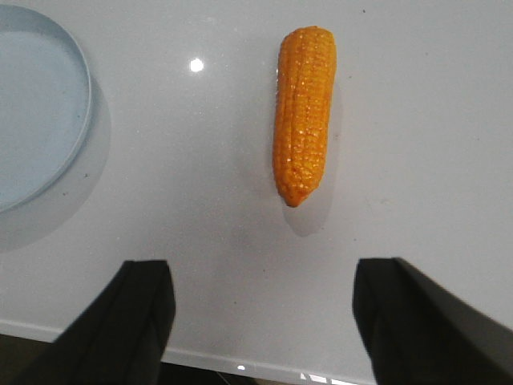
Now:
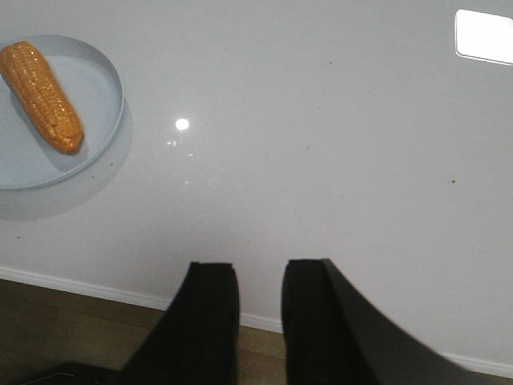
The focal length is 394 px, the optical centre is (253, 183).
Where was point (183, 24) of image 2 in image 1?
out of view
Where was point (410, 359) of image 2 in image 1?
on the gripper
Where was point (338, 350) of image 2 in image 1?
on the gripper
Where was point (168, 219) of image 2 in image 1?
[162, 243]
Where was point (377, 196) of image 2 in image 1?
[431, 196]
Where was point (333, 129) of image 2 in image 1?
[368, 104]
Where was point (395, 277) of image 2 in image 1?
hidden
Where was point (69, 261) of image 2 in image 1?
[46, 306]
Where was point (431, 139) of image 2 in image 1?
[504, 109]
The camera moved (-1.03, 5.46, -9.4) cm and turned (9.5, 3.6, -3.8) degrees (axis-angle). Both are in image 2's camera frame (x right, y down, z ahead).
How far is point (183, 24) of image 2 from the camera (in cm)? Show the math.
Match in image 1: out of view, so can't triangulate
Estimated depth ≈ 47.8 cm
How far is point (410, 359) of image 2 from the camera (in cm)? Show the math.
Match in image 1: it moves with the camera, so can't triangulate
Estimated depth ≈ 7.1 cm
